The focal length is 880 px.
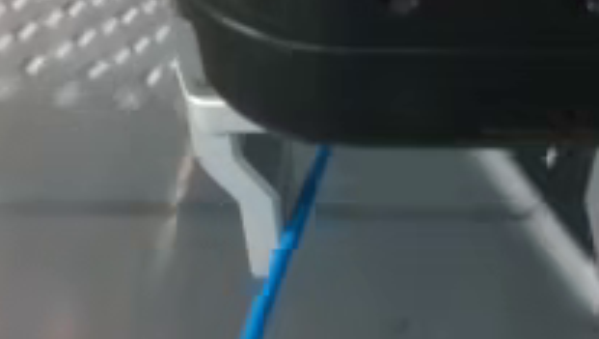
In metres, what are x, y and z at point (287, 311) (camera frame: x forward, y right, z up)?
(0.249, -0.003, -0.040)

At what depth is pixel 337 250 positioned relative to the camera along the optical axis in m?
0.28

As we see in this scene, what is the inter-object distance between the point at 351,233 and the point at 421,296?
1.27 inches

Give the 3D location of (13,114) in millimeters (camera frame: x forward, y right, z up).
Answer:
(282, -87, 17)

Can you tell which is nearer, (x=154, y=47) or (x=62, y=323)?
(x=62, y=323)

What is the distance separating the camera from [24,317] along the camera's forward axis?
0.22 m

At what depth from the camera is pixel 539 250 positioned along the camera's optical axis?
0.32m

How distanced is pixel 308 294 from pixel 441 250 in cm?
6.1

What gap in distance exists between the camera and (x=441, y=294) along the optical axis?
27.8 centimetres

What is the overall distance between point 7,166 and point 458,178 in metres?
0.17

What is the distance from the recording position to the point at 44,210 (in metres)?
0.25

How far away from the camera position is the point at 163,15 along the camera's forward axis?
1.189 ft

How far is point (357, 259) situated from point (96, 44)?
0.417 ft

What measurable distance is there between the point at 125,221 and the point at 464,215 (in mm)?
126

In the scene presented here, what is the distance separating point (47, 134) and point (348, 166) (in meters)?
0.10

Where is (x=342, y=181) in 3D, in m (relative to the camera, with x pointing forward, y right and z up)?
(0.312, 0.015, -0.004)

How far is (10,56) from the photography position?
306 mm

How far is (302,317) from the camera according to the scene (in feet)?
0.82

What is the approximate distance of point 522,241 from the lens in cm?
31.8
